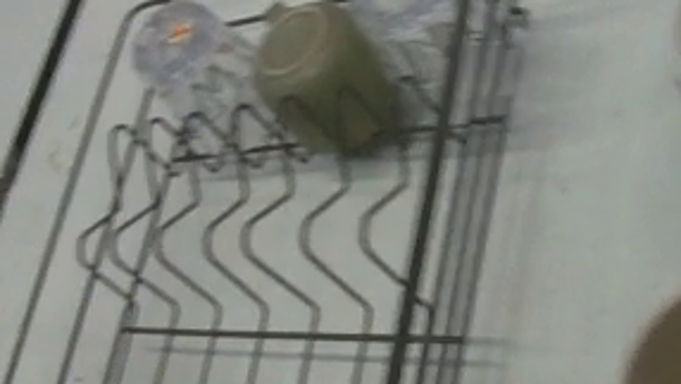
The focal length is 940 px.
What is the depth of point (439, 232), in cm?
45.5
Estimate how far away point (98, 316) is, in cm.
58.7
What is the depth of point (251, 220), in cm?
53.3
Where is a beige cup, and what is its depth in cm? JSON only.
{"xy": [320, 77], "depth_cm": 44.3}
